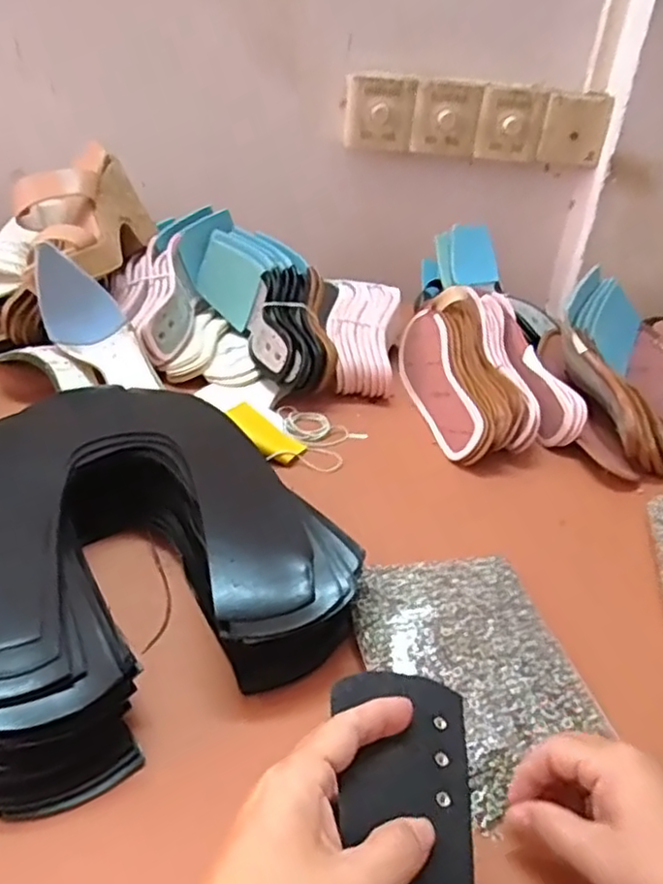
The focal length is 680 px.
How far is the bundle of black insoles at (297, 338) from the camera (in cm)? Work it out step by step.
Endpoints: (290, 267), (290, 394)
Real size ~ 13.7 cm
Size in pixels = 394 - 267 = 127 px
Depth = focal length * real size / size in pixels = 680 * 13.7 / 127 = 73.4 cm
